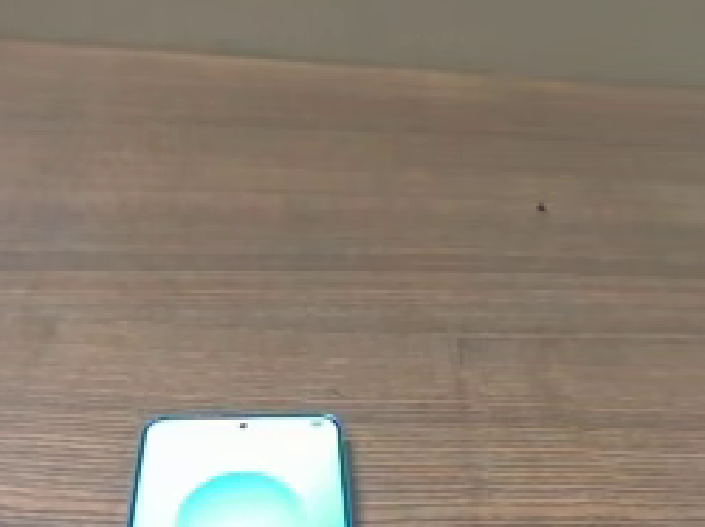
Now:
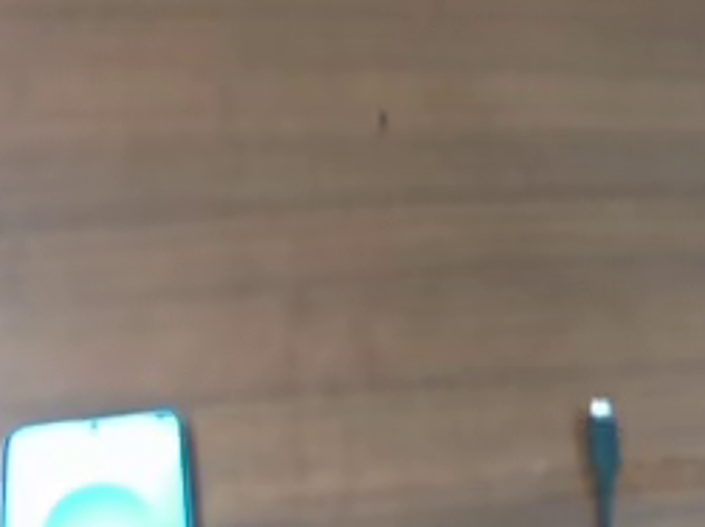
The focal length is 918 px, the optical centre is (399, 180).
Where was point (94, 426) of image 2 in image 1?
[242, 424]
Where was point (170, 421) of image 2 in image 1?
[327, 425]
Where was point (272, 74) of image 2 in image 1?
[426, 172]
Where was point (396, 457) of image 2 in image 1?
[588, 487]
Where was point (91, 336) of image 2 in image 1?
[242, 354]
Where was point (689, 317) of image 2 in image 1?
out of view
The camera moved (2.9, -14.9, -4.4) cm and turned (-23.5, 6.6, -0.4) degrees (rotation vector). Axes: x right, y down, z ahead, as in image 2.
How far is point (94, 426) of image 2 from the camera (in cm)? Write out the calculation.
Match in image 1: (242, 424)
Lens distortion: small
Without the rotation = (242, 424) rotated by (23.5, -6.6, 0.4) degrees = (134, 40)
Disparity in y = 40 - 426 = -386 px
Pixels from centre = 40 - 180 = -140 px
Depth = (focal length * move down - pixels from centre * move ahead) / disparity = (918 * (-14.9) - (-140) * (-4.4)) / (-386) = (-13678.2 - 616) / (-386) = -14294.2 / (-386) = 37.0 cm
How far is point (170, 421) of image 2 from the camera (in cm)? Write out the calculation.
Match in image 1: (327, 425)
Lens distortion: small
Without the rotation = (327, 425) rotated by (23.5, -6.6, 0.4) degrees = (220, 41)
Disparity in y = 41 - 421 = -380 px
Pixels from centre = 41 - 180 = -139 px
Depth = (focal length * move down - pixels from centre * move ahead) / disparity = (918 * (-14.9) - (-139) * (-4.4)) / (-380) = (-13678.2 - 611.6) / (-380) = -14289.8 / (-380) = 37.6 cm
